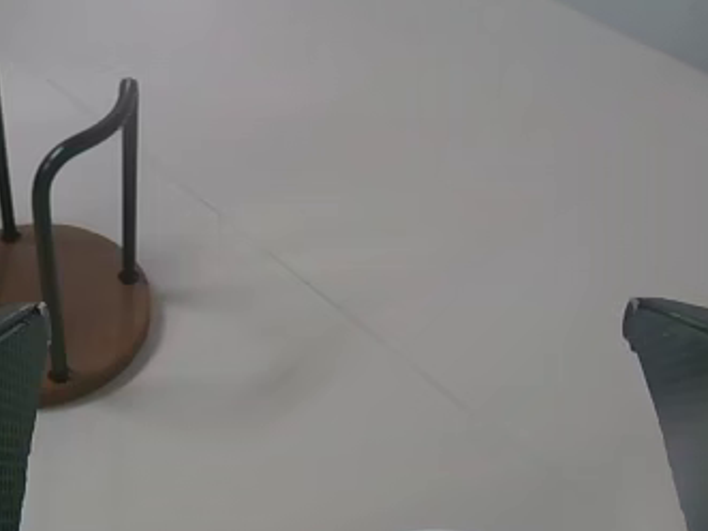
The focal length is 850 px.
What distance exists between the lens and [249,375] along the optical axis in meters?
0.360

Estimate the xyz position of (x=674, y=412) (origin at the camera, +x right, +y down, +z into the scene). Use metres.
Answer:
(0.034, 0.016, 0.095)

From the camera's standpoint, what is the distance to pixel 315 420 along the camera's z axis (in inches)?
13.84

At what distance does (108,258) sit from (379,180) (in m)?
0.159

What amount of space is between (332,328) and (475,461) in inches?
3.36

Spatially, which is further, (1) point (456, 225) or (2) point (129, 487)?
(1) point (456, 225)

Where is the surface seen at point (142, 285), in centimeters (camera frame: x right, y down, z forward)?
(-9.7, 0.9, 37.7)

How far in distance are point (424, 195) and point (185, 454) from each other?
206mm

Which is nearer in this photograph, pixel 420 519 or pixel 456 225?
pixel 420 519

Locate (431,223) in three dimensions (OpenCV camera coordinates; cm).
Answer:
(3.9, -2.2, 45.0)

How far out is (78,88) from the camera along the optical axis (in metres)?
0.478

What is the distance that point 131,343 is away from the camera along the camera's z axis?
13.87 inches

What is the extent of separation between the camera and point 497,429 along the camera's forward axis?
365mm

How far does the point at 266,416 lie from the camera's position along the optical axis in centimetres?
34.7

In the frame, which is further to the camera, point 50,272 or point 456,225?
point 456,225

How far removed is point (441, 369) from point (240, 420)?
0.311 feet

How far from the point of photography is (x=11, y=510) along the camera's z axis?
83 mm

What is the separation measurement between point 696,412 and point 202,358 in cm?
28.8

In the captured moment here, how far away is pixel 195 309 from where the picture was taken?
0.379 m

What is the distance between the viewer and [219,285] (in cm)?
39.1

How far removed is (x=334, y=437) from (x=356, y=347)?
0.161 ft
